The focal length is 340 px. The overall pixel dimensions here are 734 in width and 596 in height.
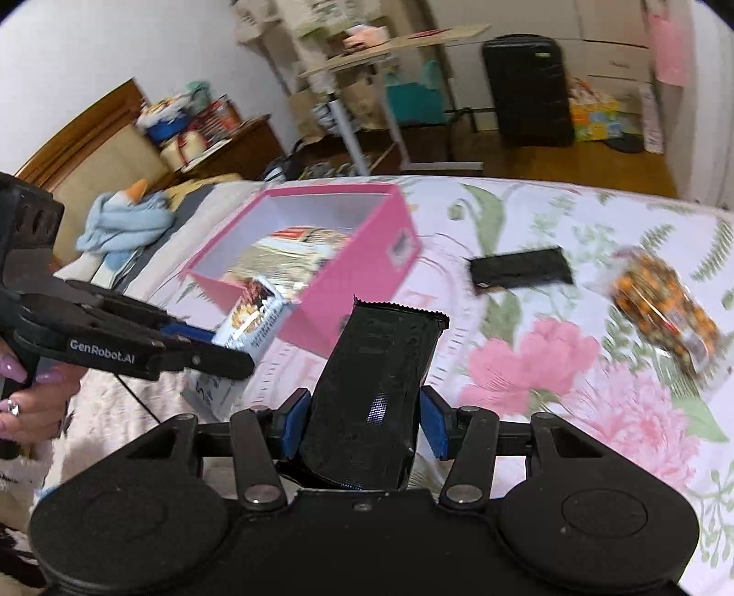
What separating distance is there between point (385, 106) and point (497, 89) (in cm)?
51.6

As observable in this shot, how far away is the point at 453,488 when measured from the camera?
5.8 cm

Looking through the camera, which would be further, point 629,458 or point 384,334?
point 629,458

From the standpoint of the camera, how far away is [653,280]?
25.7 centimetres

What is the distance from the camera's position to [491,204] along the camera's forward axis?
47.3cm

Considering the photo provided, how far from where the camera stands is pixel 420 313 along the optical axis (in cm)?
17.9

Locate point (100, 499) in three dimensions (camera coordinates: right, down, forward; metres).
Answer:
(-0.049, 0.034, 0.043)

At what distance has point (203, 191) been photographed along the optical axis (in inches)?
41.79

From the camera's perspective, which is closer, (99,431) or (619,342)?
(619,342)

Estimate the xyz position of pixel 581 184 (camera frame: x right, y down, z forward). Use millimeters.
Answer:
(857, -524, 1059)

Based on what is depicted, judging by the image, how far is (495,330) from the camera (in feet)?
1.102

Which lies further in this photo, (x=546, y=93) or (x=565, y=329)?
(x=546, y=93)

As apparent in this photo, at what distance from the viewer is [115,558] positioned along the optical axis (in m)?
0.032

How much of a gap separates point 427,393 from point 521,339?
225 millimetres

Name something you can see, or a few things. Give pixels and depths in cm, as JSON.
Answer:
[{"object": "black suitcase", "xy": [528, 87], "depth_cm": 108.5}, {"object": "black snack packet", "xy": [376, 385], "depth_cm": 14.7}, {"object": "blue cloth", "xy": [129, 220], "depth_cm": 90.1}, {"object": "pink box", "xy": [363, 280], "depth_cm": 38.1}, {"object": "white packet", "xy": [250, 321], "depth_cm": 20.8}]

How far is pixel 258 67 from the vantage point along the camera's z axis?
4.960ft

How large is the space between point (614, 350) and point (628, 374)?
0.029 meters

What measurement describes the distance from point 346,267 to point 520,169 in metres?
1.254
